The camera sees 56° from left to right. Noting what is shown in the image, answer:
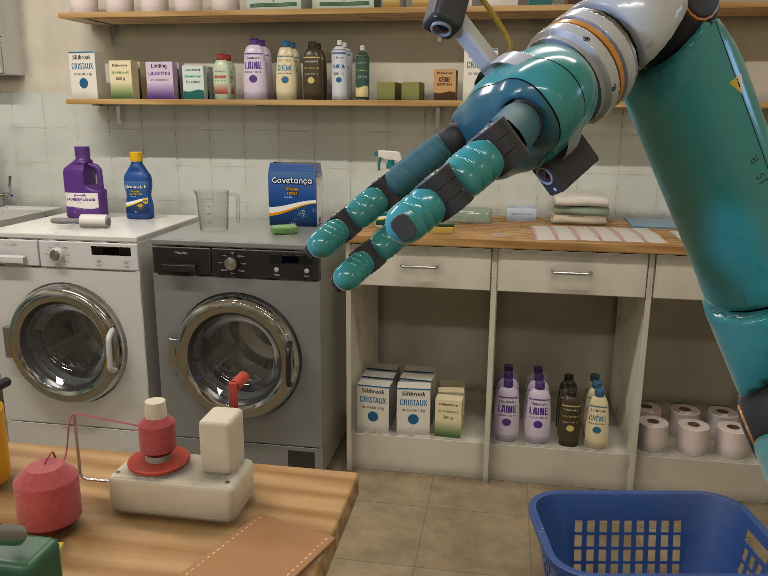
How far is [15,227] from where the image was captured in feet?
8.89

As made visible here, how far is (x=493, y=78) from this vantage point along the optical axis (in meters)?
0.38

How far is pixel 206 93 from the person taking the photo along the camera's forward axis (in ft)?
9.21

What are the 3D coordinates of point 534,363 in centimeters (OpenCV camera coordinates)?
(62.4, 31.3, 301.3)

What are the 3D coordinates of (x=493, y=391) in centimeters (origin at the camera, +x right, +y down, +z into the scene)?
(46.0, 43.5, 305.3)

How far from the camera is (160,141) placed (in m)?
3.07

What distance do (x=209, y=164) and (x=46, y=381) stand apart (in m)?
1.07

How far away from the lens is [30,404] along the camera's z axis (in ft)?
9.06

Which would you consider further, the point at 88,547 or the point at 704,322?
the point at 704,322

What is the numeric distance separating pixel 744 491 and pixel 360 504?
1299mm

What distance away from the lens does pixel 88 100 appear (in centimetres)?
285.1

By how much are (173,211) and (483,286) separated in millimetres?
1469

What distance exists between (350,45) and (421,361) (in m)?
1.32

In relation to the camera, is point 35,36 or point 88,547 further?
point 35,36

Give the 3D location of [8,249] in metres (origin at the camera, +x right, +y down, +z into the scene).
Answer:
(-1.353, -0.139, 2.620)

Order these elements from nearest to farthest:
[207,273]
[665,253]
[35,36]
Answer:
[665,253] → [207,273] → [35,36]

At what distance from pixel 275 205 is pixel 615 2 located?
2.44m

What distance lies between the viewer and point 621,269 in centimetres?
232.7

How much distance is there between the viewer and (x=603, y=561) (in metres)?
2.00

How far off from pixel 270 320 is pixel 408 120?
3.304ft

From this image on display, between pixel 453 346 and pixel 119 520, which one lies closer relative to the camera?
pixel 119 520

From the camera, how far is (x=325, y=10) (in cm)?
262.2

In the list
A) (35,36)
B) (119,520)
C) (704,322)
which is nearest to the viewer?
(119,520)
